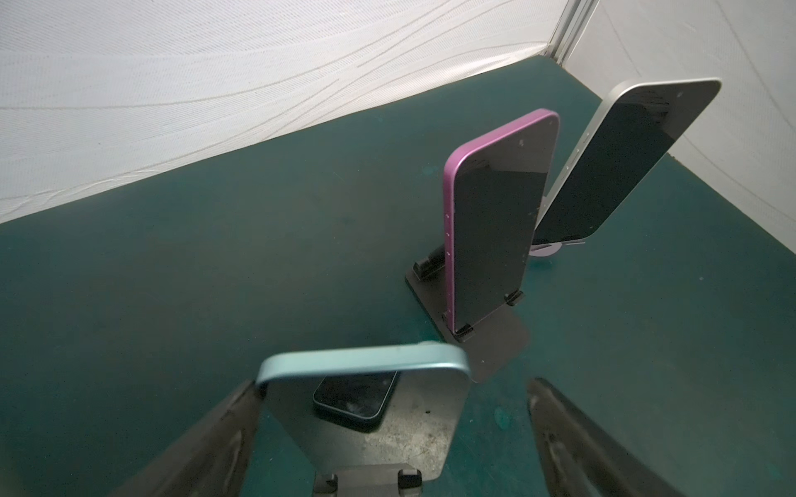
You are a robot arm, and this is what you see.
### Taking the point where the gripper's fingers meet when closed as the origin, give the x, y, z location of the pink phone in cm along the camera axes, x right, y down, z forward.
5.1, -8.2, 4.2

